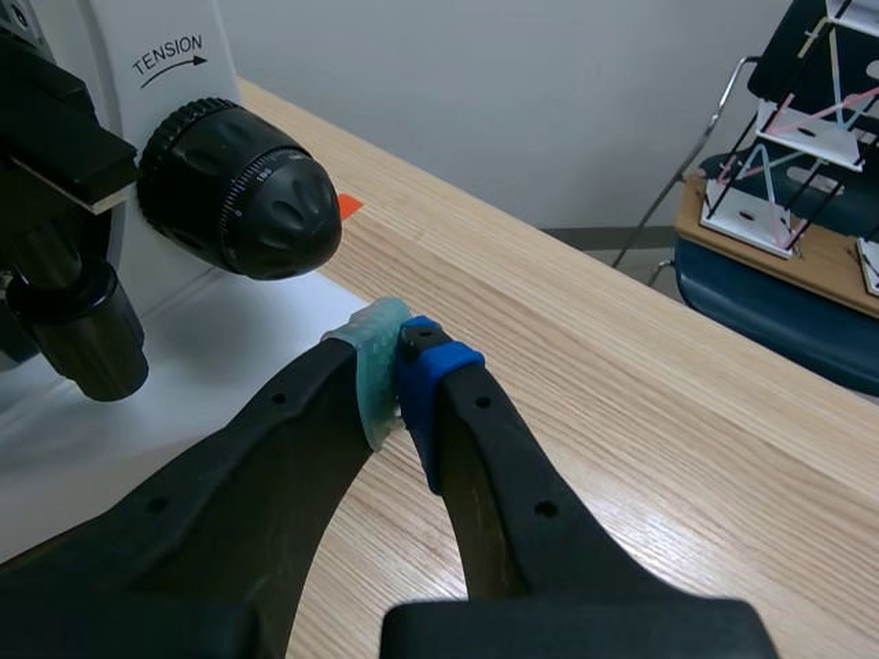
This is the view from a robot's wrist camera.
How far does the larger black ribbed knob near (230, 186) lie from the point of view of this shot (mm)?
167 millimeters
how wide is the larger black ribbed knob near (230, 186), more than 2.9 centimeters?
Yes
